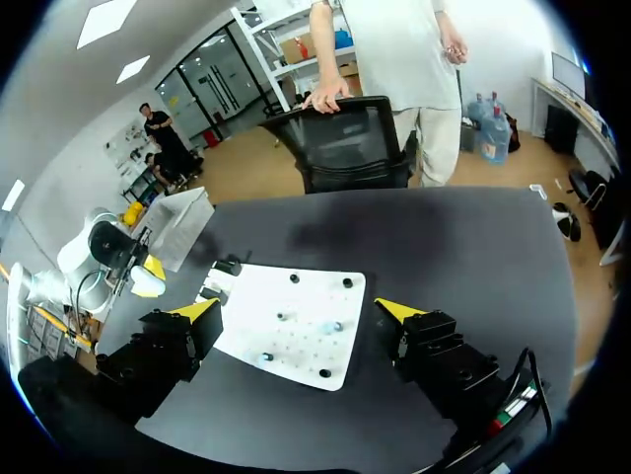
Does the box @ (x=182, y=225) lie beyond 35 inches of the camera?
nope

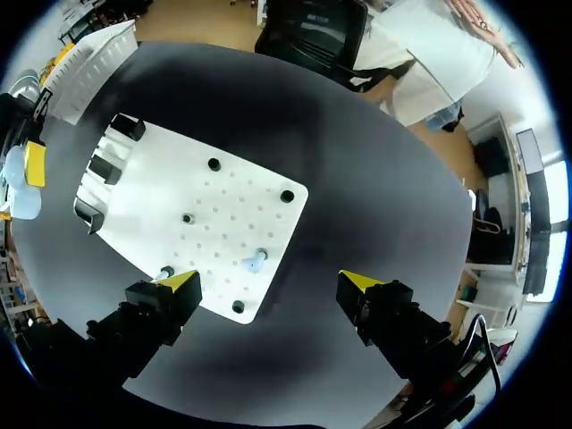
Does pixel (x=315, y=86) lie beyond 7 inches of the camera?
yep

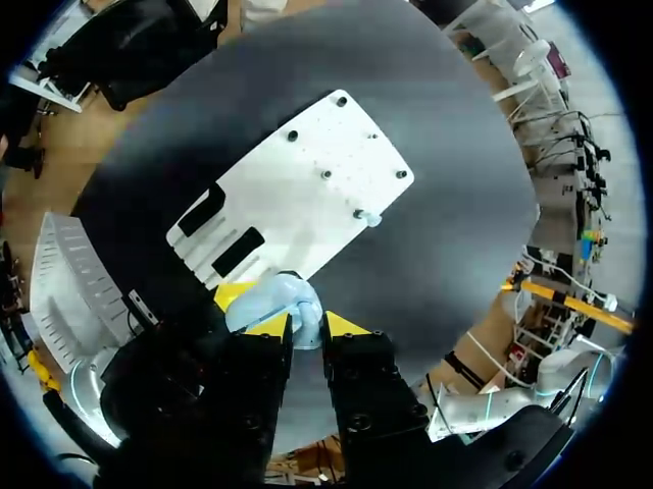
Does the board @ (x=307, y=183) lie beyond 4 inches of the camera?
yep

